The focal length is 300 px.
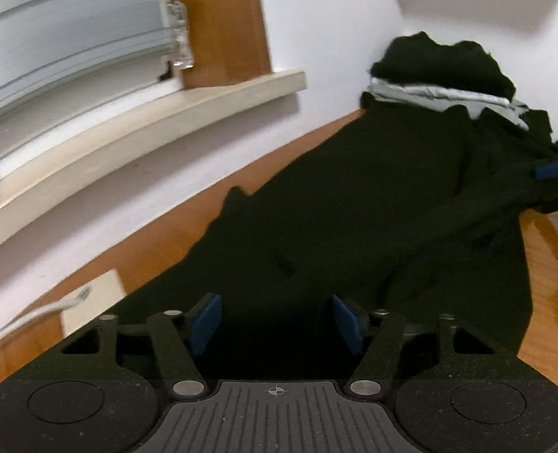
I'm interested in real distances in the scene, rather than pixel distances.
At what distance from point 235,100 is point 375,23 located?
0.486 meters

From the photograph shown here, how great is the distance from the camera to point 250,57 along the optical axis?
0.336 m

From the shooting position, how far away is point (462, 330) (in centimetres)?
8.0

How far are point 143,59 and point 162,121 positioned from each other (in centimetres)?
15.4

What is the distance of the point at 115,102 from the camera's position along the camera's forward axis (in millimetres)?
326

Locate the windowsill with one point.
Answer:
(141,112)

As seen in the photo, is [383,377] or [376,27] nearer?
[383,377]

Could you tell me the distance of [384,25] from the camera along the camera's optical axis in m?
0.581

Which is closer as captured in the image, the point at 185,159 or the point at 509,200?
the point at 509,200

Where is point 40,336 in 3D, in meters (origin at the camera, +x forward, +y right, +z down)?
(0.196, -0.214, 0.098)

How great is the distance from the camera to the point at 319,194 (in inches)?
11.76

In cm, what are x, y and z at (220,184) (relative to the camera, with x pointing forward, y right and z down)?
(37.1, -7.2, -5.2)

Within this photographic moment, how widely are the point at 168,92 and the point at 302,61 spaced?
209 millimetres

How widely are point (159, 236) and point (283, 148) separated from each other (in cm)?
23.1

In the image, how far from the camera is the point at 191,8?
0.288 metres

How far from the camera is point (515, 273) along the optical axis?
17.5 cm

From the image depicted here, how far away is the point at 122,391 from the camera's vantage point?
55 mm

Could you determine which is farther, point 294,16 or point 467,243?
point 294,16
